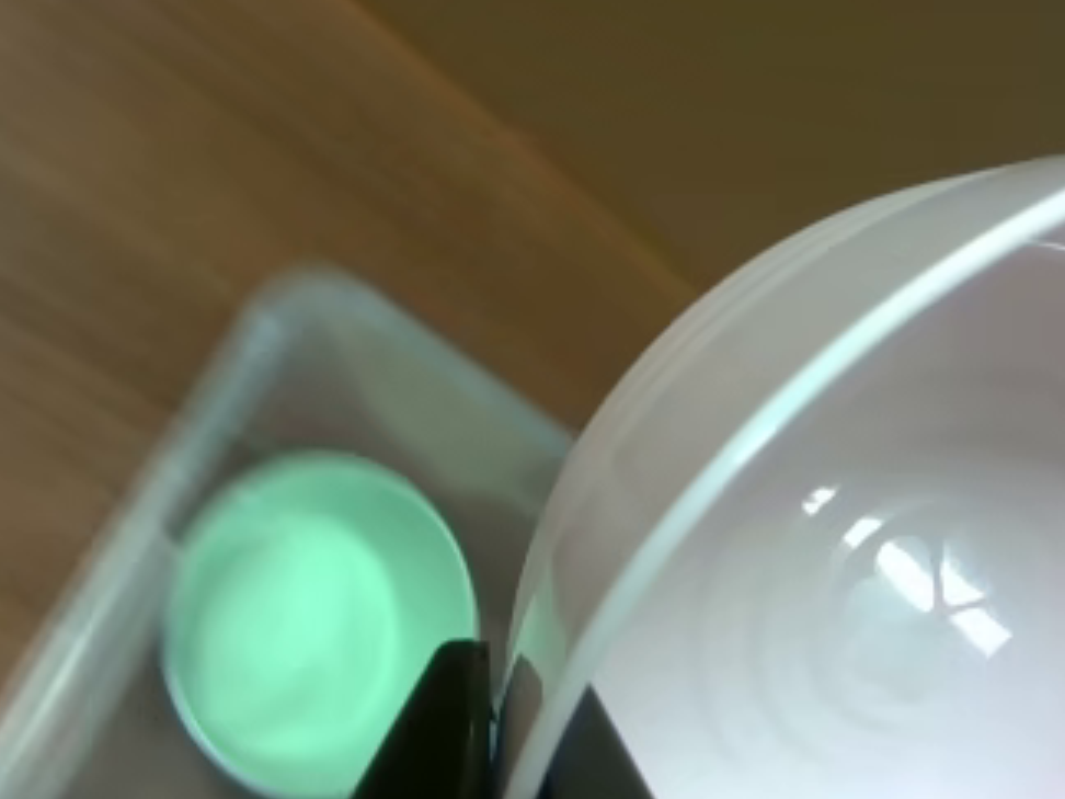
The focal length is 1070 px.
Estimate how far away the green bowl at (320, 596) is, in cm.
38.6
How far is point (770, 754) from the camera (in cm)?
13.9
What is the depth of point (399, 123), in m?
0.547
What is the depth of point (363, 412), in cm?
48.5
